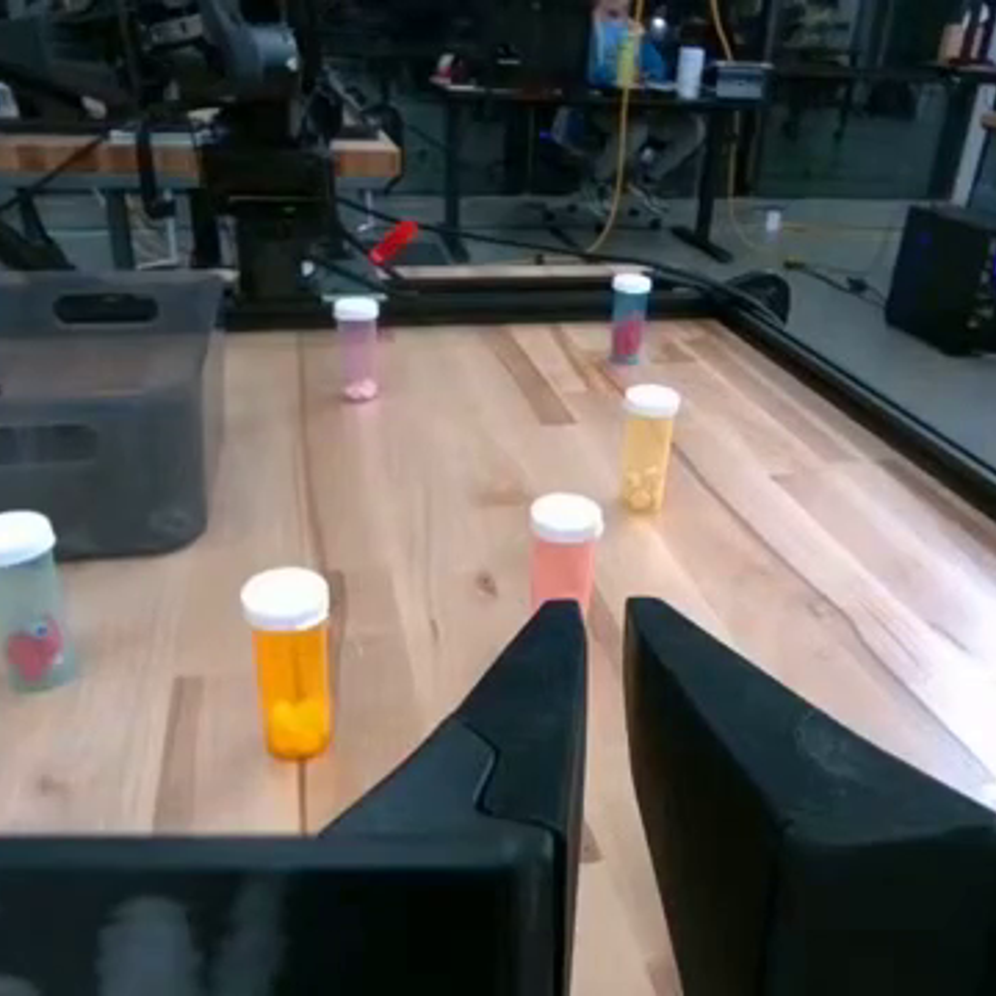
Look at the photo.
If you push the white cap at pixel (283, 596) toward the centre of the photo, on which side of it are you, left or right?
left
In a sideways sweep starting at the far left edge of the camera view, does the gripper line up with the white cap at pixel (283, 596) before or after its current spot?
before
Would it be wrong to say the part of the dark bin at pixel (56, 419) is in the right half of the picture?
yes
